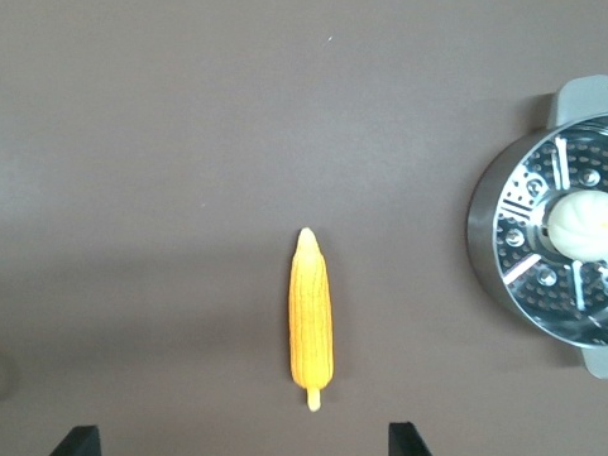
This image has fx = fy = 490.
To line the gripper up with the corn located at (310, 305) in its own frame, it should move 0.050 metres to the right and 0.043 metres down.
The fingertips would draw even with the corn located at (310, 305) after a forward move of 0.385 metres.
